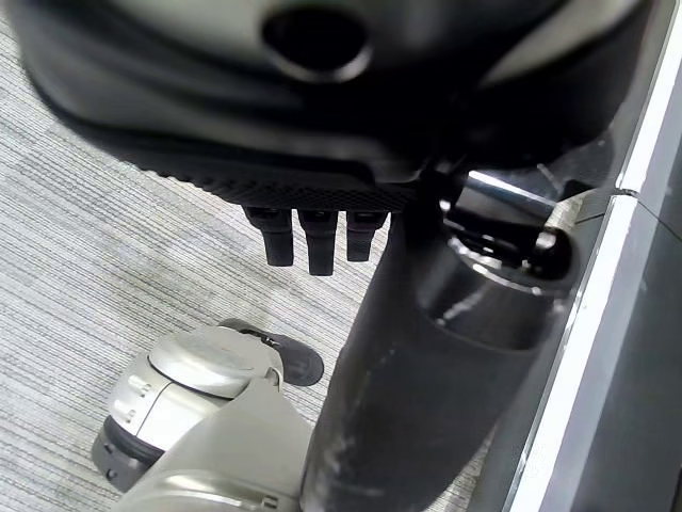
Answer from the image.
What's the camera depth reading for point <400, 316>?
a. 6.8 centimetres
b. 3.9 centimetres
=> a
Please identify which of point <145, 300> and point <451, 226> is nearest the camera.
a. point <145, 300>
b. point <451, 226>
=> b
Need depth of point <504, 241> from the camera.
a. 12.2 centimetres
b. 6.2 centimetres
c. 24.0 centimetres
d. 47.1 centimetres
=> b
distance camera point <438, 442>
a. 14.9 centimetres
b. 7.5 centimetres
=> b
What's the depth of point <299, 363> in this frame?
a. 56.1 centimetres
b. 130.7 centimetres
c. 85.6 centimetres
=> a
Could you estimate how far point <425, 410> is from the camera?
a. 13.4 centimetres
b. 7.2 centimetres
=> b
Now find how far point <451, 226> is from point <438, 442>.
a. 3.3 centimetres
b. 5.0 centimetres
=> b
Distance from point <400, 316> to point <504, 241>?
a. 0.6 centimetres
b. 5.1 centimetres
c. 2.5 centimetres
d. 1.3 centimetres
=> c
